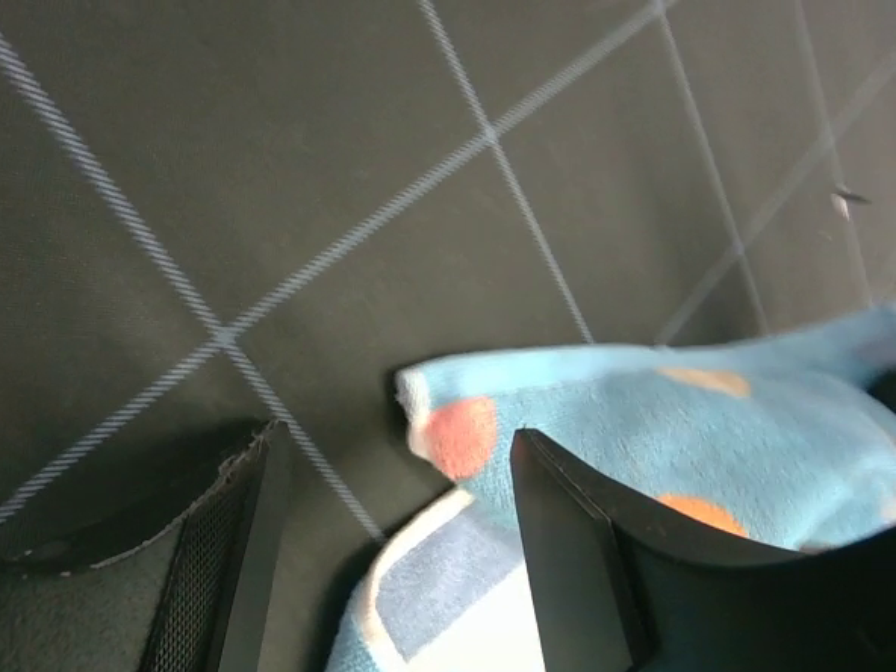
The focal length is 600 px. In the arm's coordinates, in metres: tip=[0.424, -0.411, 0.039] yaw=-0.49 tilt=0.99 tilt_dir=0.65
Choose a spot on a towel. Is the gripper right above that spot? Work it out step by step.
Towel: at (763, 438)
Spot straight below the gripper: (360, 430)
Offset right in the picture ≈ 0.120 m
Offset up in the picture ≈ -0.005 m
Picture right, in the arm's axes = (cos(yaw), sin(yaw)) = (cos(-0.49), sin(-0.49)) = (0.882, -0.471)
Picture up, in the arm's axes = (-sin(yaw), cos(yaw)) = (0.471, 0.882)
Move = offset right × picture right + offset up × picture up = 0.120 × (0.882, -0.471) + (-0.005) × (0.471, 0.882) = (0.103, -0.061) m
Goal = tip + move = (0.424, -0.411) + (0.103, -0.061) = (0.527, -0.472) m
Length of the move = √(0.103² + (-0.061)²) = 0.120 m
Lined up (within 0.02 m)? 0.120 ≥ 0.02, so no
